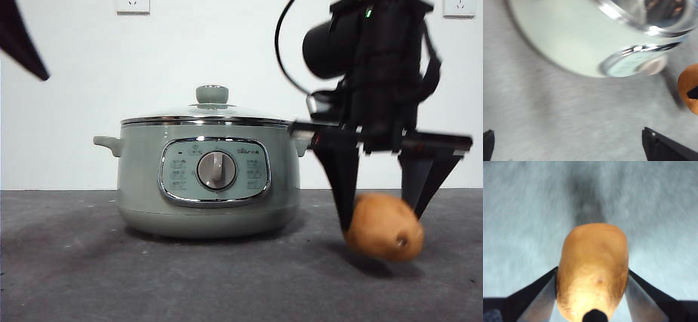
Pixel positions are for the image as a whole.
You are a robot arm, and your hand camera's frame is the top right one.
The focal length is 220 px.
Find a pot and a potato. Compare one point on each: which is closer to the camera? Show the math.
Pot: at (570, 33), depth ≈ 23.5 cm
Potato: at (691, 77), depth ≈ 35.5 cm
Compare the depths: 23.5 < 35.5
Closer to the camera: pot
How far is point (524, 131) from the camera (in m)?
0.272
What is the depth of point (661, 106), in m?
0.386
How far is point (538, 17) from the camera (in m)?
0.246
